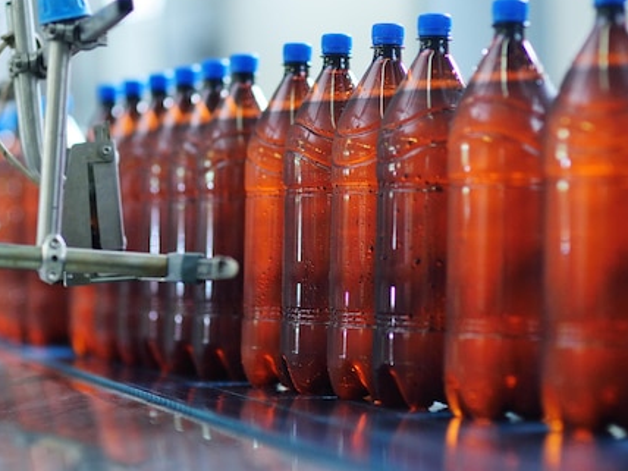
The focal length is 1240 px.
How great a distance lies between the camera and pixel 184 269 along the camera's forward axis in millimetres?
1534

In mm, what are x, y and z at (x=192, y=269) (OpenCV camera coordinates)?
(-151, 42, 1536)

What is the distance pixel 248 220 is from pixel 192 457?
0.57m

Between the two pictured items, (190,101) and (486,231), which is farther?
(190,101)

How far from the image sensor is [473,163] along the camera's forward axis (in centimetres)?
139

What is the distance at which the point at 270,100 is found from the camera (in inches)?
69.4

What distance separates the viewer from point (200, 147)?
191cm

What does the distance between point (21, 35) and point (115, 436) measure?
2.04 feet

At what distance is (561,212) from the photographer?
1284 millimetres

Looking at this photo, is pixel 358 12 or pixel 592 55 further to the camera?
pixel 358 12

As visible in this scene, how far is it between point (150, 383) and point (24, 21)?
0.56 m

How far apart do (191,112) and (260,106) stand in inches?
7.5

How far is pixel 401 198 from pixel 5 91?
2.71ft

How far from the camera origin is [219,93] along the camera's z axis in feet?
6.37

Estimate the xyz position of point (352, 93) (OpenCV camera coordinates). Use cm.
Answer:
(5, -18, 160)

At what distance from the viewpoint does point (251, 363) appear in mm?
1768

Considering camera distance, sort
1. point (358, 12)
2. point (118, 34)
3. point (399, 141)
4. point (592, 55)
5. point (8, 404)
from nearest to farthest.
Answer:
point (592, 55), point (399, 141), point (8, 404), point (358, 12), point (118, 34)

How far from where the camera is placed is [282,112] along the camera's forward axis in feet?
5.71

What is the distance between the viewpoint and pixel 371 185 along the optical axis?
156 centimetres

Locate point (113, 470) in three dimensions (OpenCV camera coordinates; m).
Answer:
(-0.21, 0.24, 1.28)

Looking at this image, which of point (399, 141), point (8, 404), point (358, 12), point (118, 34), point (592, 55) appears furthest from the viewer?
point (118, 34)

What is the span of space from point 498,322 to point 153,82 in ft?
3.12

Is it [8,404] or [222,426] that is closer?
[222,426]
